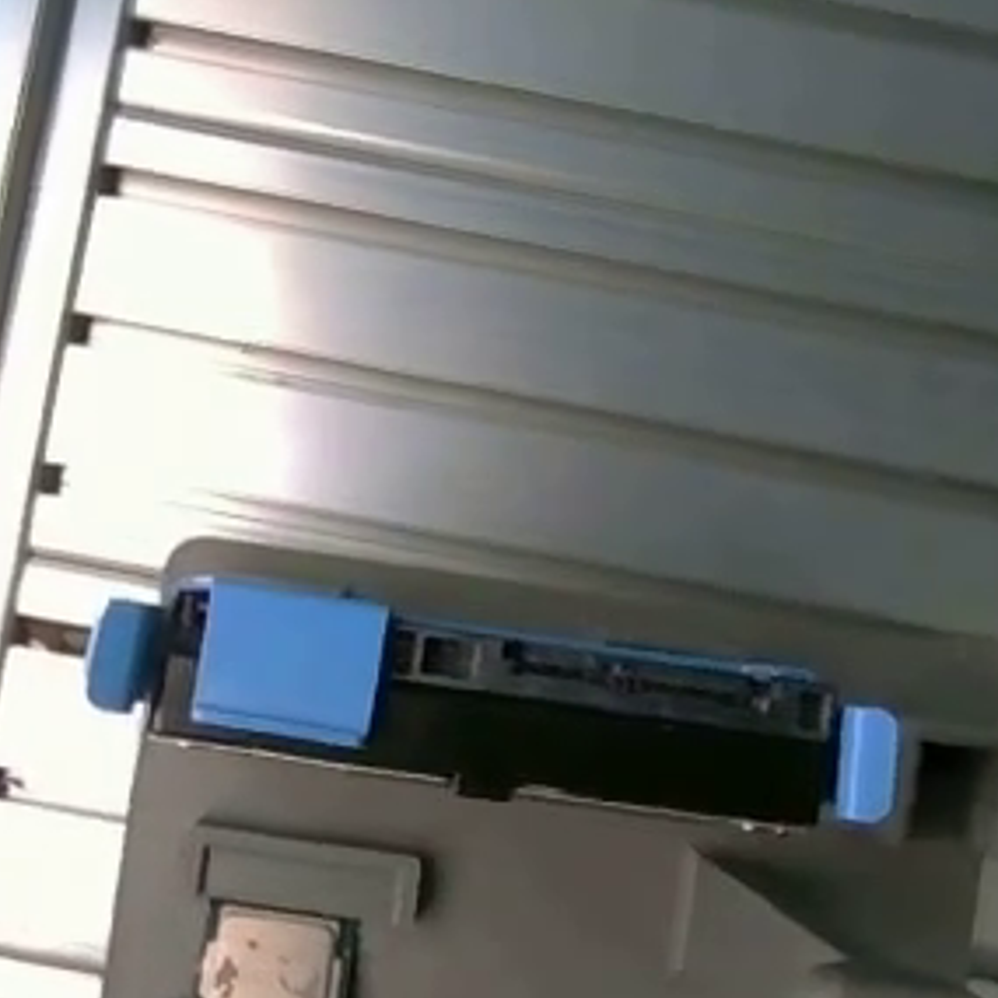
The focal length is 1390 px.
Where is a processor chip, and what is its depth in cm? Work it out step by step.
Pixel: (274, 971)
Opposite edges: (200, 970), (342, 989)
Apparent size = √((342 − 200)² + (989 − 970)²) = 143 px
Physical size ≈ 3.5 cm
Distance = focal length × physical size / apparent size = 1390 × 3.5 / 143 = 34.0 cm
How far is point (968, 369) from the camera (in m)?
0.364
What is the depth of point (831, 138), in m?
0.365
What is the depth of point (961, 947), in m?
0.356
